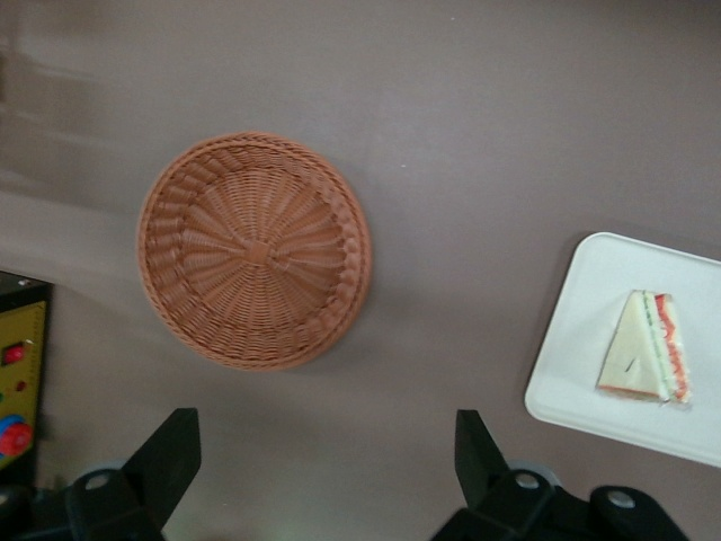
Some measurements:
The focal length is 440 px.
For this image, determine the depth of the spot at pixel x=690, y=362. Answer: 22.8 in.
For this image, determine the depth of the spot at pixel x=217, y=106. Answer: 22.0 in.
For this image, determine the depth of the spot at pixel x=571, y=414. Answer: 23.6 in.
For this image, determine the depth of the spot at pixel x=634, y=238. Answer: 21.9 in.
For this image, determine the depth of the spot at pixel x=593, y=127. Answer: 21.2 in.
